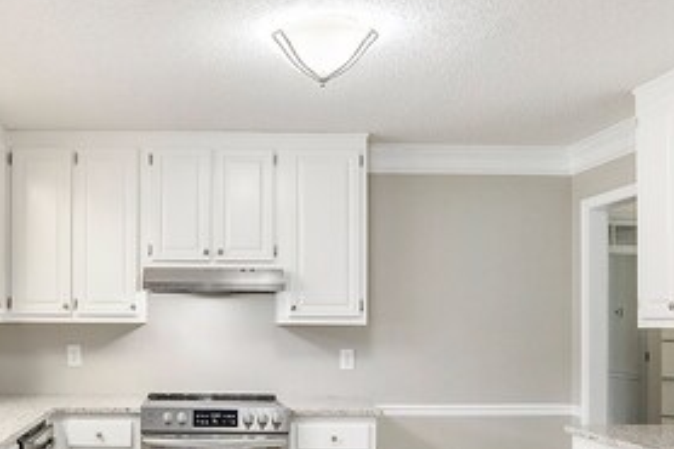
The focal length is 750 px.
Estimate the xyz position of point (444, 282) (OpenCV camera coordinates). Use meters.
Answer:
(0.62, 0.37, 4.70)

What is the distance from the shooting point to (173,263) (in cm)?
407

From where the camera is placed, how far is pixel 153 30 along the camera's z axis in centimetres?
274

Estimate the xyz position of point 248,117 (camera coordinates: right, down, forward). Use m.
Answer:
(-0.48, -0.55, 3.99)

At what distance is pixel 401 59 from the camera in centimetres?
318

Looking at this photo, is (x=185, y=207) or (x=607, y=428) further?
(x=185, y=207)

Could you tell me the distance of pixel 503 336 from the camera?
4.73m

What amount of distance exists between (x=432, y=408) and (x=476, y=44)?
2.35 metres

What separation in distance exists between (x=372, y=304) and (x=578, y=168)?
1.46 metres

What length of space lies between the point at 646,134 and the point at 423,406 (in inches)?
76.4

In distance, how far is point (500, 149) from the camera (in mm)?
4823

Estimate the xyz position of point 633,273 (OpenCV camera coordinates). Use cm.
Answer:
(203, 37, 568)

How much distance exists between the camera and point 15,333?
4149mm

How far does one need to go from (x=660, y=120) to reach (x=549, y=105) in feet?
1.89

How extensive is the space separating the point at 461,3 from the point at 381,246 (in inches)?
85.0

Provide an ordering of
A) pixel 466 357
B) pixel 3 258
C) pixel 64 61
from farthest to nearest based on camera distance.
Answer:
pixel 466 357 → pixel 3 258 → pixel 64 61

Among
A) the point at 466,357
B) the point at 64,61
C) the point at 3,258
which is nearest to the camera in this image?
the point at 64,61

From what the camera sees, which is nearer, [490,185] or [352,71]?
[352,71]

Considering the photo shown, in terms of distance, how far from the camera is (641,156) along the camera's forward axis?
364 cm

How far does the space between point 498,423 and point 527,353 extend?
1.51 ft

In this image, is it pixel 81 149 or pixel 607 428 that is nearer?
pixel 607 428

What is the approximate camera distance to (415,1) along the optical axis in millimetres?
2627

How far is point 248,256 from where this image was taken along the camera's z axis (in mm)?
4152
